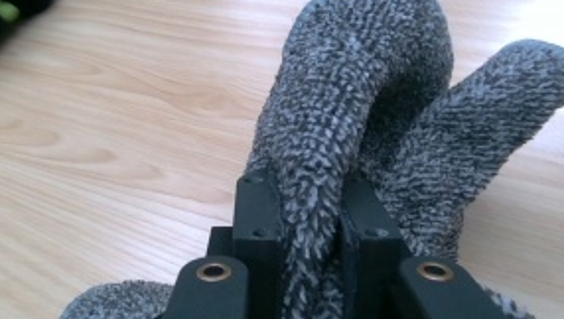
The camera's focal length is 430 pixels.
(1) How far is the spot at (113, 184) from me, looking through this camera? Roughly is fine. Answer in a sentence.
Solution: The spot at (113, 184) appears at a camera distance of 24 centimeters.
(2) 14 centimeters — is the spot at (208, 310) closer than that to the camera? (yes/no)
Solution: Yes.
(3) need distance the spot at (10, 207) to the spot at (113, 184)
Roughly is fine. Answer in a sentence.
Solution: Between the spot at (10, 207) and the spot at (113, 184), the distance is 6 centimeters.
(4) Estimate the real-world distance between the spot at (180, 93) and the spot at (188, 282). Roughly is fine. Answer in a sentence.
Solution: distance from the spot at (180, 93) to the spot at (188, 282) is roughly 23 centimeters
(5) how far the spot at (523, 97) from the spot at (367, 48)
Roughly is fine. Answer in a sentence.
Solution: The direct distance between the spot at (523, 97) and the spot at (367, 48) works out to 4 centimeters.
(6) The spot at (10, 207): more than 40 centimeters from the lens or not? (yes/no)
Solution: No.
